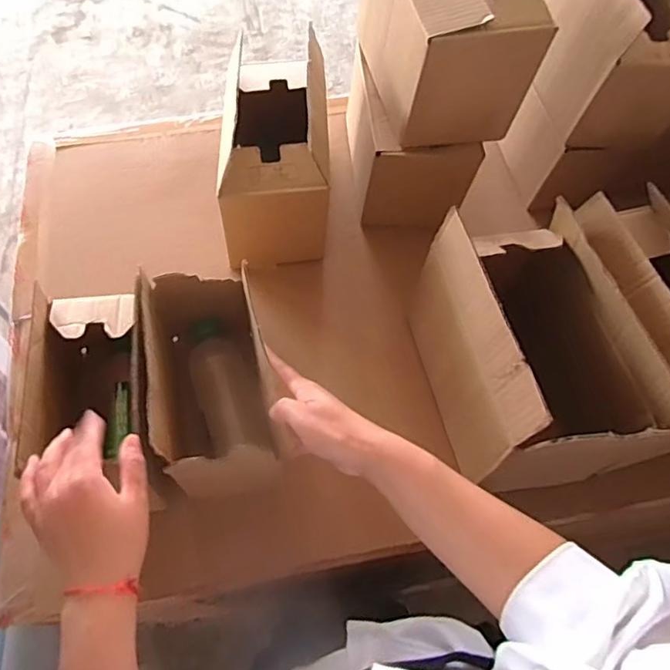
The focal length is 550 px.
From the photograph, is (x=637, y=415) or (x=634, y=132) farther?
(x=634, y=132)

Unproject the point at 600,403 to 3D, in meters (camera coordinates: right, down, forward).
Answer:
(0.260, 0.064, 0.594)

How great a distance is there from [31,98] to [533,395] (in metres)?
2.237

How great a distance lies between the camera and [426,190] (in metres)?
0.725

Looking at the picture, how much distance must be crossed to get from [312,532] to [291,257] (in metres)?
0.356

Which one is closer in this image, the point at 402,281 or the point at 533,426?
the point at 533,426

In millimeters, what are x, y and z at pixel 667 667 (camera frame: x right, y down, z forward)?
(180, 180, 349)

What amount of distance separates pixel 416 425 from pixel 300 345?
0.176 meters

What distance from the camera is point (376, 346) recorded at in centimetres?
73.7

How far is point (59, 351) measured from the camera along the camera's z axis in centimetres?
67.6

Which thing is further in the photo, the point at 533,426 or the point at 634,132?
the point at 634,132

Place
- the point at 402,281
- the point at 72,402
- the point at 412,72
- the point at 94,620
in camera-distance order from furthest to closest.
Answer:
the point at 402,281
the point at 72,402
the point at 412,72
the point at 94,620

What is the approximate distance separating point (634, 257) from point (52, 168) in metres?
0.796

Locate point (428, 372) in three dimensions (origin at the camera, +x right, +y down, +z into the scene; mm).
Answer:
(110, 42, 699)

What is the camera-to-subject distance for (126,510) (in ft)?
1.347

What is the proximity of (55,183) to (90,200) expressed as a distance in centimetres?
7.1

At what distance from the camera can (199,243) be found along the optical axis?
2.507 feet

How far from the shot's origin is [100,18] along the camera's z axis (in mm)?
2224

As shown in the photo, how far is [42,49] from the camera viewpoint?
6.897ft

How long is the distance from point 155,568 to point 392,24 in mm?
651

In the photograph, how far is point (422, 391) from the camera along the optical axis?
713 millimetres

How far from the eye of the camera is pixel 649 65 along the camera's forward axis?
2.022 ft

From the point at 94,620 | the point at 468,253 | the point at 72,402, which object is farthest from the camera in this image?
the point at 72,402
